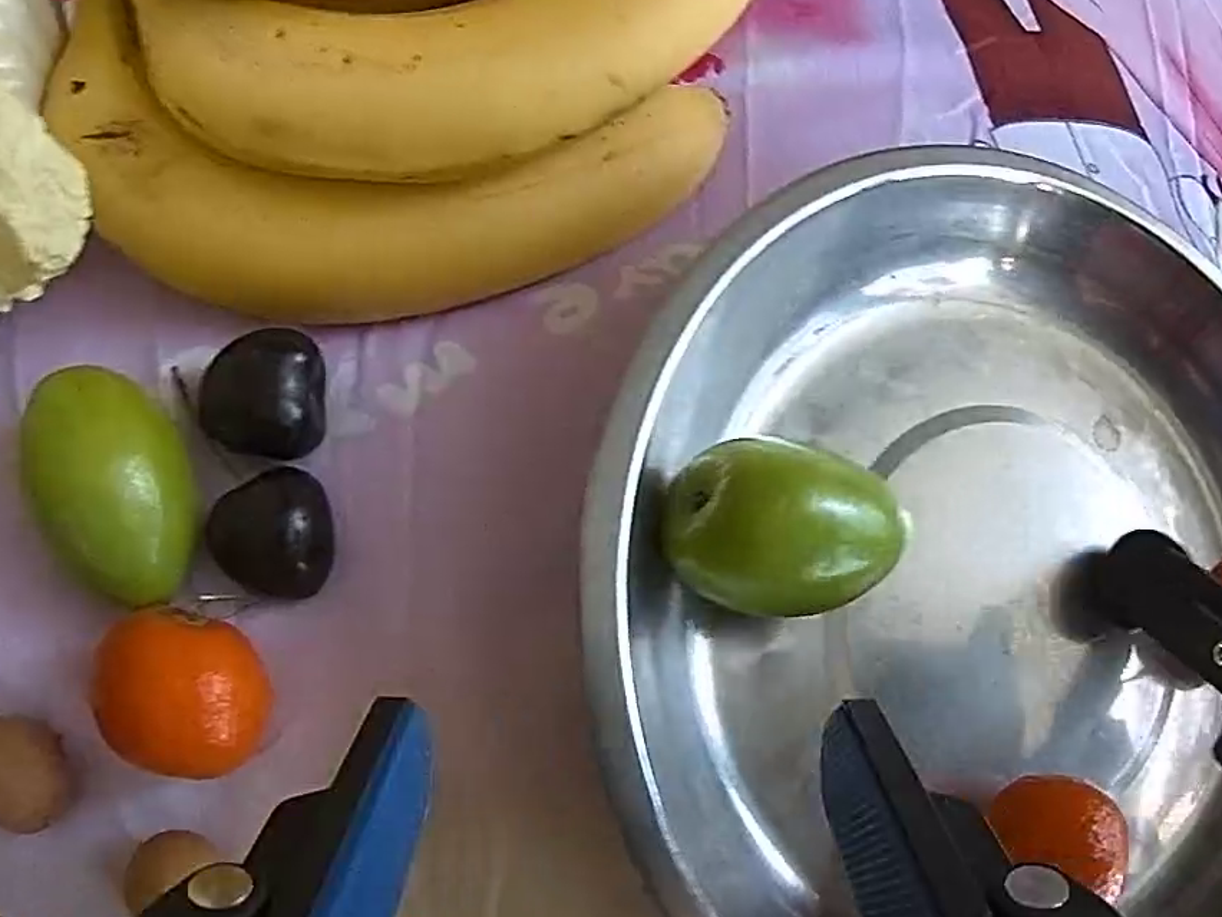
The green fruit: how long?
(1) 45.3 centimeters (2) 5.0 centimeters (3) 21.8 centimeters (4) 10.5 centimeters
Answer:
2
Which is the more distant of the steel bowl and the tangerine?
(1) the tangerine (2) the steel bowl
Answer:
2
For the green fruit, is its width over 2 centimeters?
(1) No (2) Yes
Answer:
2
